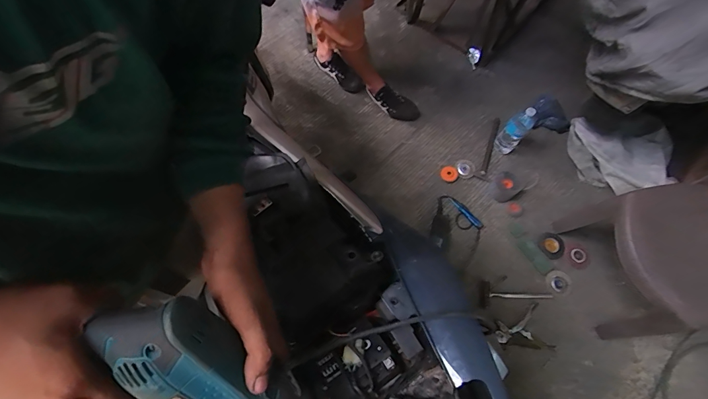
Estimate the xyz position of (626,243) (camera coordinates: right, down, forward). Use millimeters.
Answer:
(770, 124, 1063)

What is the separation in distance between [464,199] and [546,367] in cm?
64.1

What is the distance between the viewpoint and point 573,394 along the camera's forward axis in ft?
4.10

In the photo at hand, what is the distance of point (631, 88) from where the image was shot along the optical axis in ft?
3.54

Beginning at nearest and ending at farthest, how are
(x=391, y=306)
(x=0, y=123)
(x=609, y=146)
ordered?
1. (x=0, y=123)
2. (x=391, y=306)
3. (x=609, y=146)

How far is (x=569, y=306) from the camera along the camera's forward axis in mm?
1351

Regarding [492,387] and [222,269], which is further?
[492,387]

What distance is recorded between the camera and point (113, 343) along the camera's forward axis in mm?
272

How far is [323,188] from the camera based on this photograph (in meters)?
0.68

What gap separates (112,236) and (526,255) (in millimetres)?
1382

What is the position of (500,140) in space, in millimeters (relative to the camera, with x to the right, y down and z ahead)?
(592, -239, 1523)

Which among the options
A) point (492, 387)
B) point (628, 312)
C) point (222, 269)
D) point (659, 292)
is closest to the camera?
point (222, 269)

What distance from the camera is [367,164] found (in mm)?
1577

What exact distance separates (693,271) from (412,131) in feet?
3.36

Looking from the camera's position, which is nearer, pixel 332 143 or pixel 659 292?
pixel 659 292

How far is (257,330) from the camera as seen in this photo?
1.040 ft

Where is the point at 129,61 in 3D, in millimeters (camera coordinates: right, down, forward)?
(-133, -82, 223)

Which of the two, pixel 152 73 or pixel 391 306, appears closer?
pixel 152 73

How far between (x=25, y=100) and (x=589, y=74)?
143.6 cm

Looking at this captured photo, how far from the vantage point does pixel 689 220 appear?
1144mm

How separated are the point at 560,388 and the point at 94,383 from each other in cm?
140.4

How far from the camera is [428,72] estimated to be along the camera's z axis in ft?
5.72

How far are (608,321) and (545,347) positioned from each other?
0.24m
